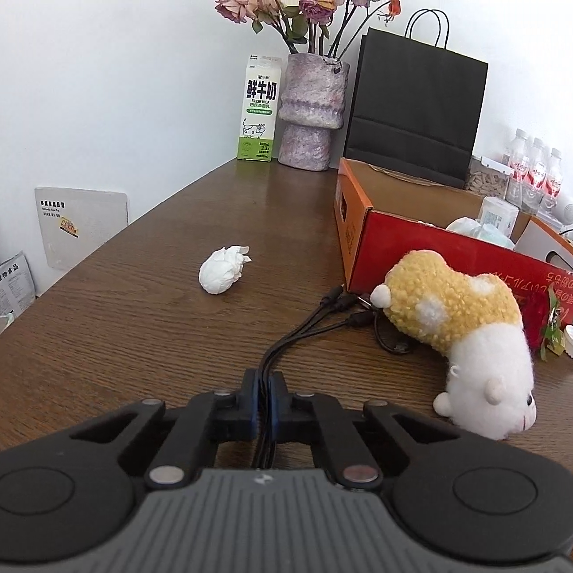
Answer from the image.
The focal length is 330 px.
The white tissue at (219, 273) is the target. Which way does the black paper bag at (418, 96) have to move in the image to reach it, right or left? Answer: left
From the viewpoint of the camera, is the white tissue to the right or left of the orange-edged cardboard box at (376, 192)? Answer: left
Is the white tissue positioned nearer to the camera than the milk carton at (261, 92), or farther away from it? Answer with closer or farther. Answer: closer
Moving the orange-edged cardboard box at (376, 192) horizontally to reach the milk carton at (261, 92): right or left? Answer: left
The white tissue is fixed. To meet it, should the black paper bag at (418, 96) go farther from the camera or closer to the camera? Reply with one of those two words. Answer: closer
